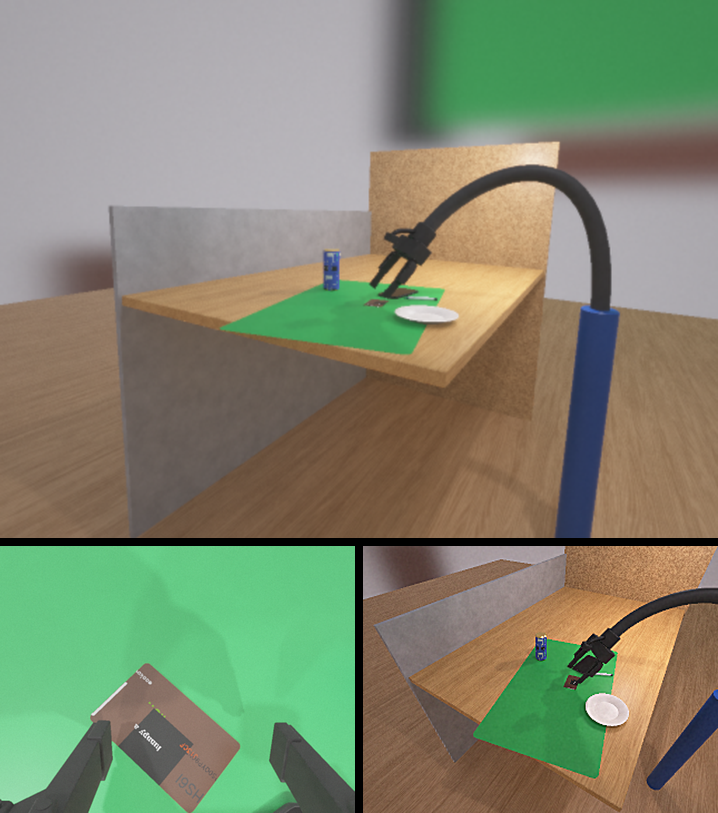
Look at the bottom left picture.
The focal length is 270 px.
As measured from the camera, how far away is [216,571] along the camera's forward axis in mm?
222

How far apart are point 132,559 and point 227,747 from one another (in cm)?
16.1

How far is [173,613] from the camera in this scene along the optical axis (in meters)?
0.203

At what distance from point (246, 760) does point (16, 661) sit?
0.164 meters

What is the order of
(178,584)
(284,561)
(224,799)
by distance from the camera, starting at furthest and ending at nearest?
(284,561) > (178,584) > (224,799)

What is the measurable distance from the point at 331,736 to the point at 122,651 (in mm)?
158

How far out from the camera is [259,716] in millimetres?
185

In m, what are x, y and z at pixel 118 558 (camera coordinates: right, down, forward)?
(-0.047, -0.097, 0.213)

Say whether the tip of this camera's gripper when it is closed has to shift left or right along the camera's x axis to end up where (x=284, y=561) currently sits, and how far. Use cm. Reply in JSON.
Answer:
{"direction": "right", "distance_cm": 8.7}

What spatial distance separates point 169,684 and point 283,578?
14.0 cm

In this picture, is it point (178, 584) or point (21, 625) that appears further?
point (178, 584)

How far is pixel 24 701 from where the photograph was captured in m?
0.167

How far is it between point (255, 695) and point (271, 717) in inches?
0.73

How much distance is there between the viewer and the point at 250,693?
0.190 meters

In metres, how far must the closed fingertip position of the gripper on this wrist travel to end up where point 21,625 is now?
0.140

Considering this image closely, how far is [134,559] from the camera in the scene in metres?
0.215

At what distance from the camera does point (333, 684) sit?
20.2 cm

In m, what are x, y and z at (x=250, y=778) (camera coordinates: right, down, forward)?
(0.046, 0.063, 0.171)

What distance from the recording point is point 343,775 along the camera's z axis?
18.0 centimetres

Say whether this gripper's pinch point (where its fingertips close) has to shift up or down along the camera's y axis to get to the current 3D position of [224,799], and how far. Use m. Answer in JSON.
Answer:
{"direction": "down", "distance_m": 0.041}

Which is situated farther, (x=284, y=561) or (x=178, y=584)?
(x=284, y=561)

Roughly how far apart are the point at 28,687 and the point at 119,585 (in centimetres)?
9.8

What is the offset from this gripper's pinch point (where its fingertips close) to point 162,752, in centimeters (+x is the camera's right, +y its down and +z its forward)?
(-1.7, 1.3, 2.5)

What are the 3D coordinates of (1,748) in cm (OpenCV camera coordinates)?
(-10.3, 4.1, 15.7)

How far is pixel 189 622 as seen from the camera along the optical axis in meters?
0.202

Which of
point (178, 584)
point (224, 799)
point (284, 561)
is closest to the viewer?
point (224, 799)

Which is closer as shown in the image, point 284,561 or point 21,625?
point 21,625
